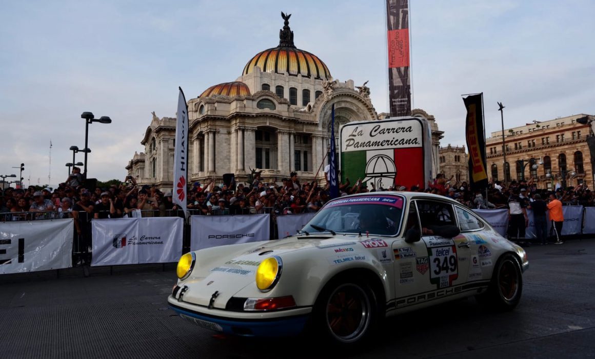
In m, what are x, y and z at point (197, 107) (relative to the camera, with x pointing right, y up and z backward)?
(-13.62, 9.72, -57.34)

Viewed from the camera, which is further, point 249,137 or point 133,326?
point 249,137

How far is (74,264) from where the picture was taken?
9656 mm

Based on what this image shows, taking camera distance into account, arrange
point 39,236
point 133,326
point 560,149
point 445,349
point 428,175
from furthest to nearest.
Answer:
point 560,149
point 428,175
point 39,236
point 133,326
point 445,349

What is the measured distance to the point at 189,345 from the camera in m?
4.26

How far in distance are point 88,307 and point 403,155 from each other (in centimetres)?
1035

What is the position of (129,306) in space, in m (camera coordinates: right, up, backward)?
(-2.48, -1.87, -6.21)

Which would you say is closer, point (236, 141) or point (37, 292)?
point (37, 292)

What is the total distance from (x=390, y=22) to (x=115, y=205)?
28.2 meters

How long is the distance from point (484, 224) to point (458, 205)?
596 millimetres

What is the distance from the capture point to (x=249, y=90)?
2343 inches

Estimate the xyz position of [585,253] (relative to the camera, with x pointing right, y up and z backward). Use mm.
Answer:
(8157, -2085, -11961)

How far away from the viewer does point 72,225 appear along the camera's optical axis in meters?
9.38

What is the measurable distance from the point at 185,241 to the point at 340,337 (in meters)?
7.43

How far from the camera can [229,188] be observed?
1608cm

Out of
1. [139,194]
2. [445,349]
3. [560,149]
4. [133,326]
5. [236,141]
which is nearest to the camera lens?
[445,349]

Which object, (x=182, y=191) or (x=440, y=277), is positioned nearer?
(x=440, y=277)

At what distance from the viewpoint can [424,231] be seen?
479 cm

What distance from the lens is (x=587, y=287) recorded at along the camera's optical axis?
269 inches

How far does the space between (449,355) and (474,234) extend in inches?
76.5

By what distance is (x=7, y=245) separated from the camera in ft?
28.8

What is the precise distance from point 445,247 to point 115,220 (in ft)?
25.2

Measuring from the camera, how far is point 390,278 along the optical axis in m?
4.18
